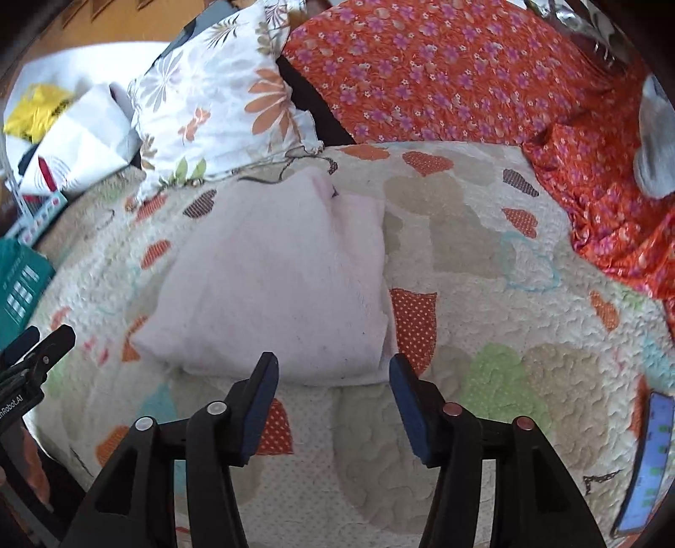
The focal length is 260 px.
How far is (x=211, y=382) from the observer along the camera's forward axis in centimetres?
19.1

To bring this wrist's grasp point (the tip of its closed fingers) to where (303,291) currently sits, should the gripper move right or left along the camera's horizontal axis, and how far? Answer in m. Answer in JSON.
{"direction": "left", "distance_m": 0.023}

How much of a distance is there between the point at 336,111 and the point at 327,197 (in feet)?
1.101

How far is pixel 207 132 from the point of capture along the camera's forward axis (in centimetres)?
38.6

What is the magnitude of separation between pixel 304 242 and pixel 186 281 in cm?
10.9

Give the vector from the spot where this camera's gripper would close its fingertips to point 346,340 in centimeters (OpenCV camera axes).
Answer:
(0.7, -0.5, 3.1)

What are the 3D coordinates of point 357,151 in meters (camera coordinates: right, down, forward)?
(0.044, -0.251, 0.421)

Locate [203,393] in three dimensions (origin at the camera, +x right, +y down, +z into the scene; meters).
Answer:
(-0.108, 0.086, 0.185)

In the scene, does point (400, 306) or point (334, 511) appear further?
point (400, 306)

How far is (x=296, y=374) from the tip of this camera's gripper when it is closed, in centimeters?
4.4

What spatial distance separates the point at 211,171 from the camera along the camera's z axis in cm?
43.4

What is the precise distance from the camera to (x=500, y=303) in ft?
0.704

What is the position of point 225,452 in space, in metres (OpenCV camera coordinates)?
(-0.030, 0.045, 0.057)

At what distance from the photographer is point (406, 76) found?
1.186 ft

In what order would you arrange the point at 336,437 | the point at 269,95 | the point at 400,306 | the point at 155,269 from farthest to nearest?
1. the point at 269,95
2. the point at 155,269
3. the point at 400,306
4. the point at 336,437

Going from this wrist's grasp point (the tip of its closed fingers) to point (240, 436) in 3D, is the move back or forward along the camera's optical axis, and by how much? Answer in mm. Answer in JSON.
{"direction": "back", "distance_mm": 66}

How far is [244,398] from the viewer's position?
7.8 centimetres

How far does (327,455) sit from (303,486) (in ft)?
0.093

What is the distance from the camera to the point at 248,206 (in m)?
0.269

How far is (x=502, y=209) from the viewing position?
29.3 cm

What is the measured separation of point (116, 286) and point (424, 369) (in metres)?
0.431

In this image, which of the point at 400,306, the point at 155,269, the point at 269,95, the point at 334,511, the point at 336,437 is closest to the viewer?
the point at 334,511

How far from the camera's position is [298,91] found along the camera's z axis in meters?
0.407

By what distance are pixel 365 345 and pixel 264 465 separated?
11.2 cm

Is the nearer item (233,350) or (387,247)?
(233,350)

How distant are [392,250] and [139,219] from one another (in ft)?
1.614

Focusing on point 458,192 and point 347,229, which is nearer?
point 347,229
